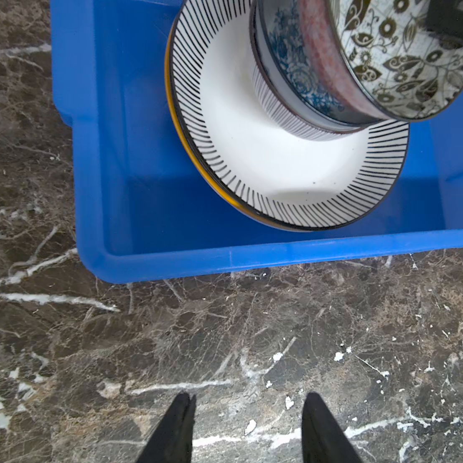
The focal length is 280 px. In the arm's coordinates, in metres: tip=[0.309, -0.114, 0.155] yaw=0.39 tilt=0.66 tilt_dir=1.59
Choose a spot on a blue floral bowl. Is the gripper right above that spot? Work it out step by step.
Blue floral bowl: pixel (297, 74)
Going straight down, the gripper lands at: (195, 343)
Error right in the image ≈ 0.038 m
Error up in the image ≈ 0.149 m
Image right, in the arm's axes = (cos(yaw), sin(yaw)) = (cos(0.39), sin(0.39)) = (0.925, 0.380)
Image up, in the arm's axes = (-sin(yaw), cos(yaw)) = (-0.380, 0.925)
Move = error right * image right + error up * image up = 0.038 * (0.925, 0.380) + 0.149 * (-0.380, 0.925) = (-0.021, 0.152) m
Goal = tip + move = (0.309, -0.114) + (-0.021, 0.152) = (0.288, 0.038) m
Length of the move = sqrt((-0.021)^2 + 0.152^2) = 0.153 m
Lined up (within 0.02 m)? 0.153 >= 0.02, so no
